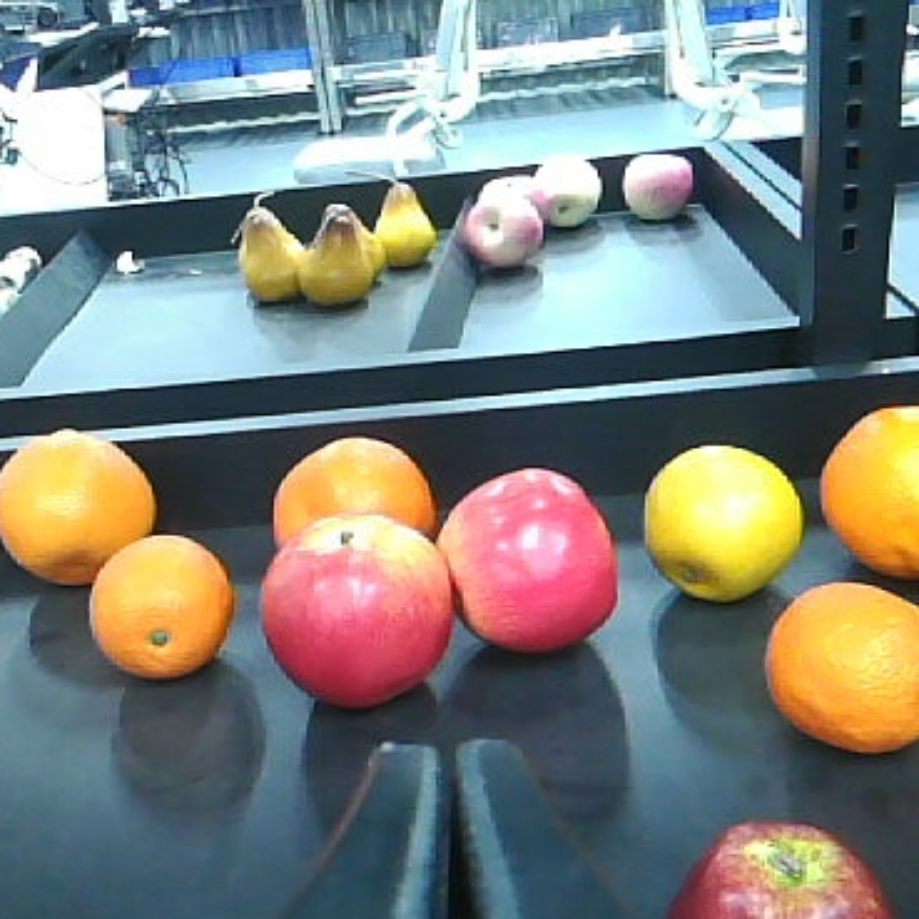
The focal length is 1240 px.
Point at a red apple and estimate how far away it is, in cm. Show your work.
Position in the image: (529, 549)
Opposite edges: (502, 475), (560, 648)
Span in the image = sqrt((560 - 502)**2 + (648 - 475)**2) = 182 px
Actual span ~ 9.0 cm
Distance = focal length * actual span / span in the image = 1240 * 9.0 / 182 = 61.3 cm
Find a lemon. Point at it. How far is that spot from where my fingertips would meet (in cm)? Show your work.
Where the fingertips would meet: at (442, 838), depth ~ 12.0 cm
Lemon: at (723, 511), depth ~ 63.1 cm
Forward = object depth - fingertip depth = 63.1 - 12.0 = 51.1 cm
Right of the fingertips ~ 14.4 cm
Down from the fingertips ~ -3.9 cm
Total distance = sqrt(forward**2 + right**2 + down**2) = sqrt(51.1**2 + 14.4**2 + (-3.9)**2) = 53.2 cm
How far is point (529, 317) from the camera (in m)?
1.159
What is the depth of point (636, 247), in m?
1.350
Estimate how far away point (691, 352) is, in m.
0.872
